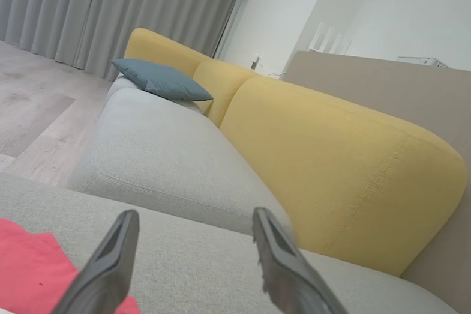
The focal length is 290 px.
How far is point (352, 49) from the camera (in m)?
1.688
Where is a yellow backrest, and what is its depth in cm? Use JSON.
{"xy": [338, 161], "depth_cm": 75.3}
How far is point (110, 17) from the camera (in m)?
3.195
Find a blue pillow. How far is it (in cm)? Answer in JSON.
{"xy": [161, 79], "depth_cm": 162.1}
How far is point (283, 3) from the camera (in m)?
2.082
